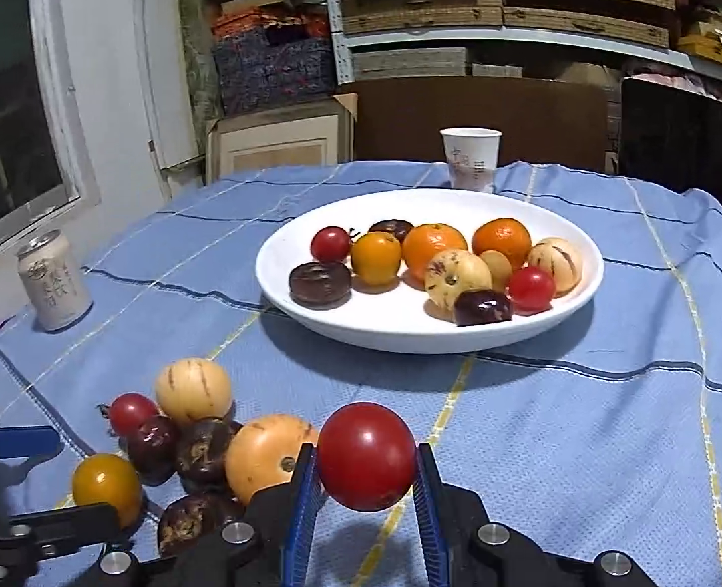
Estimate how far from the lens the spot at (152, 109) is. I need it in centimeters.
133.5 centimetres
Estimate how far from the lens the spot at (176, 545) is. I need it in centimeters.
12.6 centimetres
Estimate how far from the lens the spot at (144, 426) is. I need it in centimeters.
17.7 centimetres
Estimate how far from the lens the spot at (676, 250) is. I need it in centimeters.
33.4 centimetres
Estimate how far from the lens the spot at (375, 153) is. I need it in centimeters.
136.3 centimetres
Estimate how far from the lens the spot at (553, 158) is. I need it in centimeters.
114.0 centimetres
